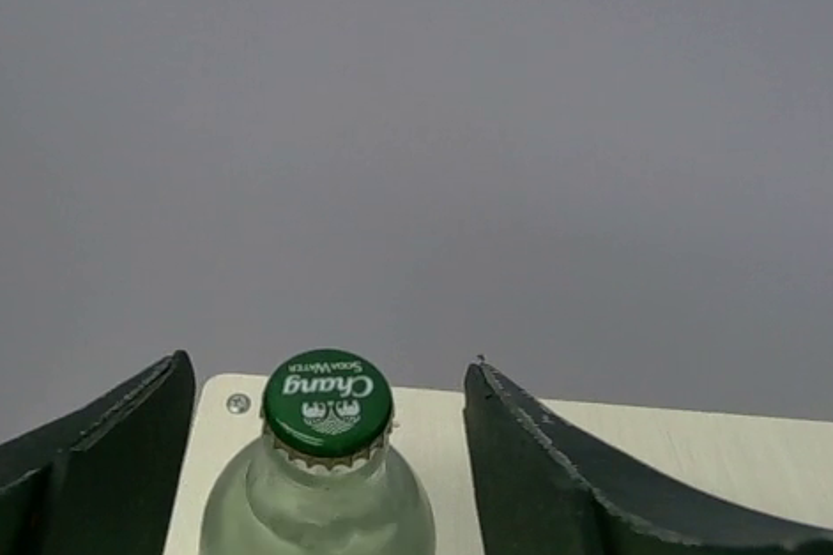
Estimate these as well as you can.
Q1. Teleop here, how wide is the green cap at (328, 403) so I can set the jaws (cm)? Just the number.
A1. 2.6

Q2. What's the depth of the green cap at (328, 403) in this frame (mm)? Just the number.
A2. 140

